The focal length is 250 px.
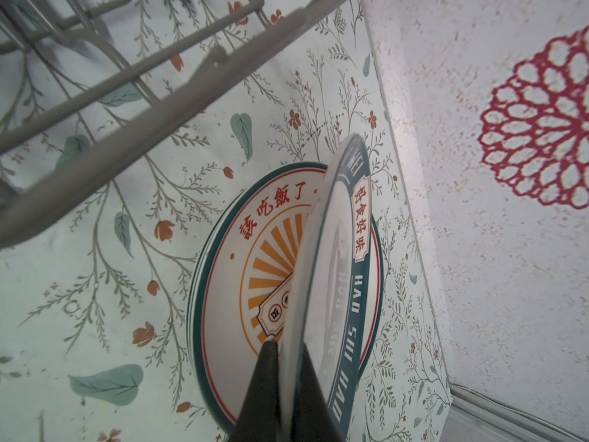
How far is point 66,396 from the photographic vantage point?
117 mm

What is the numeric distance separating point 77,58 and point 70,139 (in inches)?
1.51

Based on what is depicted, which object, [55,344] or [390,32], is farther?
[390,32]

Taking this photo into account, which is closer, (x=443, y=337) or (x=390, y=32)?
(x=390, y=32)

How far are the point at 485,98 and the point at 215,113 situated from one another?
311 millimetres

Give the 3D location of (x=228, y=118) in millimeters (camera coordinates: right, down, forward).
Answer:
(-47, -68, 171)

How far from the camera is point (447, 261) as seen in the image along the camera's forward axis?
0.418 meters

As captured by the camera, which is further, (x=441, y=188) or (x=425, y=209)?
(x=425, y=209)

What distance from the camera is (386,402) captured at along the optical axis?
0.317 m

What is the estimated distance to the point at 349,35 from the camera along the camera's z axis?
0.264m

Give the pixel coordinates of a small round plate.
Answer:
(339, 245)

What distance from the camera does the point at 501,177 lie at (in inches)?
12.54

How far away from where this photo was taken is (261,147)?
190 millimetres

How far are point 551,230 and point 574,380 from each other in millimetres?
228

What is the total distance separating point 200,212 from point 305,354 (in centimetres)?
11.0

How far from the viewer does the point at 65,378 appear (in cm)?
11.6

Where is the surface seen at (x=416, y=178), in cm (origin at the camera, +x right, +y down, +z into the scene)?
(18.6, -6.1, 38.4)

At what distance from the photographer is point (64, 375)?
0.116 m
